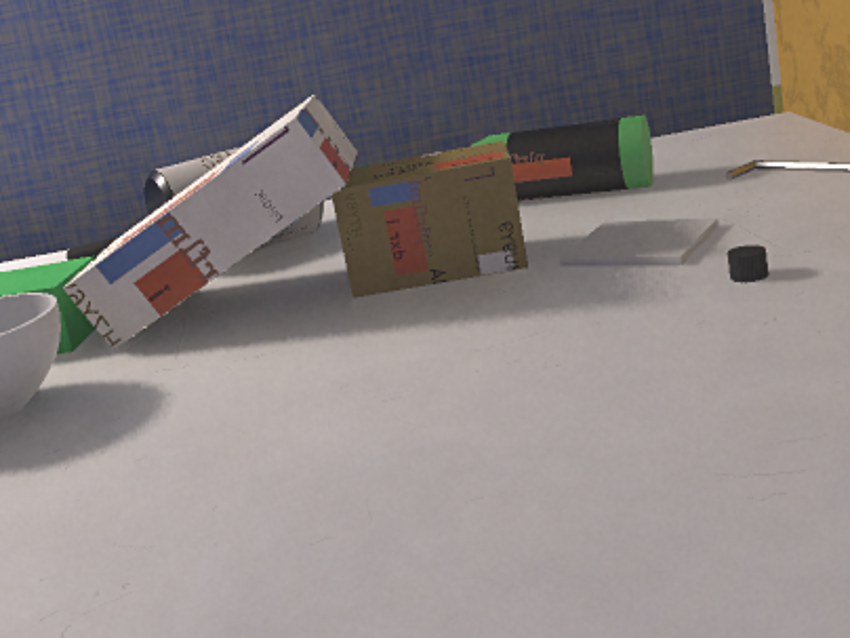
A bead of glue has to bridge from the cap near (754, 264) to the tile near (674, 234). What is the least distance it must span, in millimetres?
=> 34 millimeters
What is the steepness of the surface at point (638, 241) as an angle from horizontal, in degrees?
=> 0°
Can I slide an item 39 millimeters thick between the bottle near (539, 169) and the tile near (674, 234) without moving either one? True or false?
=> true
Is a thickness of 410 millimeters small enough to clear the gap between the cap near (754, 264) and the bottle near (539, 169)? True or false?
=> false
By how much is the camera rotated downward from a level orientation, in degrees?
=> 19°
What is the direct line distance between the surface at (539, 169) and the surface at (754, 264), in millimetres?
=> 238 millimeters
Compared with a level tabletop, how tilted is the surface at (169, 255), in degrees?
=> 90°
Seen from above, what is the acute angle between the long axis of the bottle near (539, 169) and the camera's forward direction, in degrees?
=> 69°
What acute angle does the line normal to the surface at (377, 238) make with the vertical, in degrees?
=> 90°
